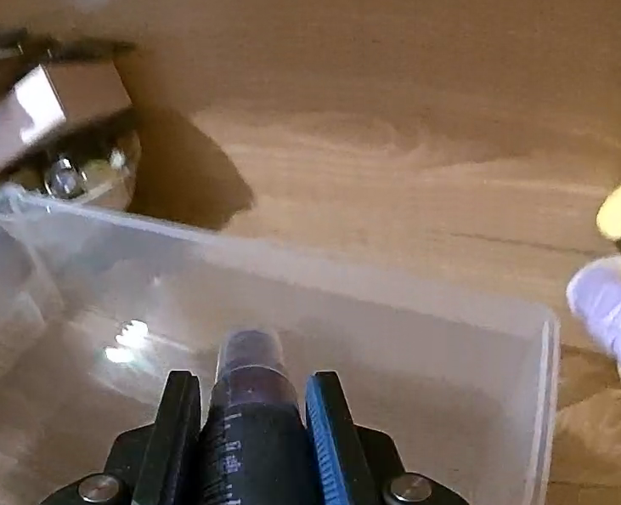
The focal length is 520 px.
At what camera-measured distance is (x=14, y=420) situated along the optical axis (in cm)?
21.4

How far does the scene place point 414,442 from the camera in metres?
0.208

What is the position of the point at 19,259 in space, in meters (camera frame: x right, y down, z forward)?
(-0.150, 0.003, 0.243)

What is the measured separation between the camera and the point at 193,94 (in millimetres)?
306

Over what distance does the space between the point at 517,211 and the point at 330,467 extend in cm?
24.8

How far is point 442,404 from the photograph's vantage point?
0.703ft

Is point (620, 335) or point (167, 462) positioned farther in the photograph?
point (620, 335)

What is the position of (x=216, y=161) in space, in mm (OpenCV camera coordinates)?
(-60, -59, 331)

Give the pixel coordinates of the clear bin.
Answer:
(538, 377)

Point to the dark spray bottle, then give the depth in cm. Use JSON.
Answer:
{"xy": [253, 462], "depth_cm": 9.2}

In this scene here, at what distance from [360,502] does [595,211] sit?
268 mm

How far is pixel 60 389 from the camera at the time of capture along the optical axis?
0.756ft

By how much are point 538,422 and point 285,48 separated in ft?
0.745

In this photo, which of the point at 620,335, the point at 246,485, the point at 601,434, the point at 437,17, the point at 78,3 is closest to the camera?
the point at 246,485

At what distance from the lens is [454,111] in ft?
0.893

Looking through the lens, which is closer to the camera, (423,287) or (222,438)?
(222,438)

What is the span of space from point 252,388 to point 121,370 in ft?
0.498

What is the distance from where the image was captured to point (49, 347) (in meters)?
0.250

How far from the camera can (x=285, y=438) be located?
100 mm
